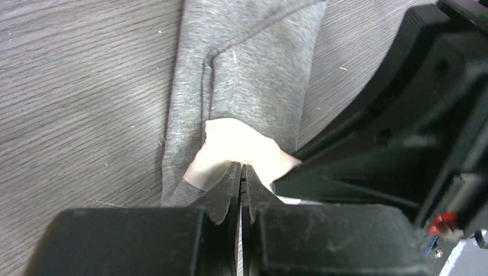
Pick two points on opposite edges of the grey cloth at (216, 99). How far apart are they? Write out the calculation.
True size ~ 8.7 cm
Opposite edges: (171, 93), (301, 111)
Size in the image = sqrt((301 - 171)**2 + (111 - 93)**2) = 131 px
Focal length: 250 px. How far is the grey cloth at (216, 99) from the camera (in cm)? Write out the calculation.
Distance from the camera = focal length * true size / size in the image = 250 * 8.7 / 131 = 16.6 cm
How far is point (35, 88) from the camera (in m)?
0.113
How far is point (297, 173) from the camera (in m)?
0.145
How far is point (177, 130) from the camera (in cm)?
14.0
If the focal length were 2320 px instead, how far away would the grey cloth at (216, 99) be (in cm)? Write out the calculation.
Distance from the camera = focal length * true size / size in the image = 2320 * 8.7 / 131 = 154.1 cm
